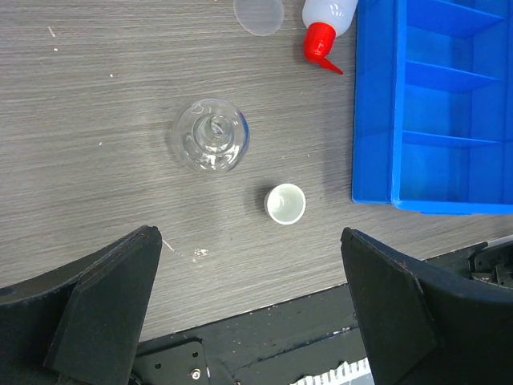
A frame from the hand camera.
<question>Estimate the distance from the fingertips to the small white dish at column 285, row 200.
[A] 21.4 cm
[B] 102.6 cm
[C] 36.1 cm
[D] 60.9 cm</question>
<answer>A</answer>
